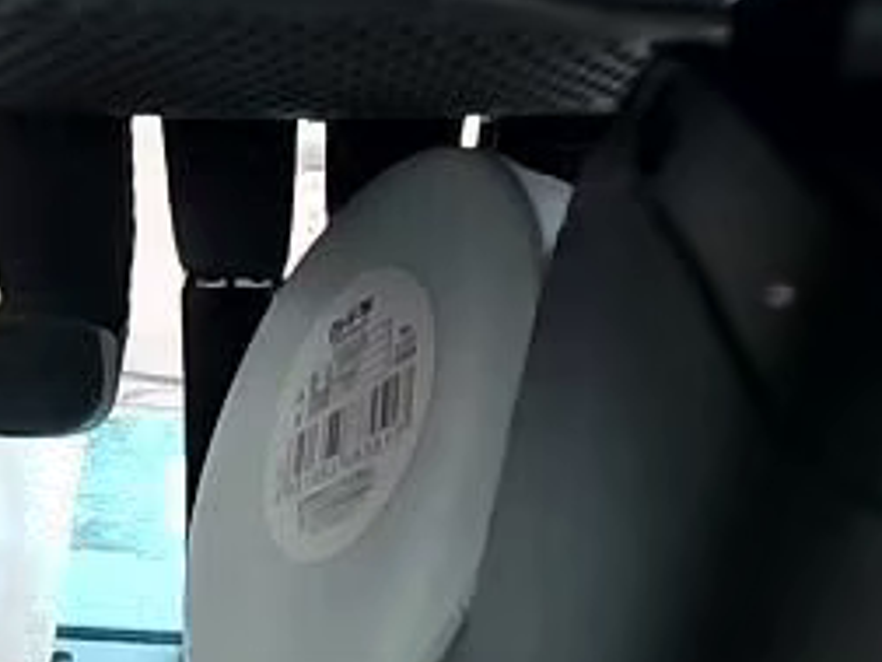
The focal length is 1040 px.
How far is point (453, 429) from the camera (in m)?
0.082
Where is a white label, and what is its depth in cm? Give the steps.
Pixel: (362, 425)
Endpoints: (303, 557), (398, 271)
Size in pixels = √((398 − 303)² + (557 − 271)²) = 301 px
Actual size ≈ 2.8 cm
Depth = focal length × actual size ÷ size in pixels = 1040 × 2.8 ÷ 301 = 9.7 cm
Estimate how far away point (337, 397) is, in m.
0.098
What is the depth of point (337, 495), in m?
0.094
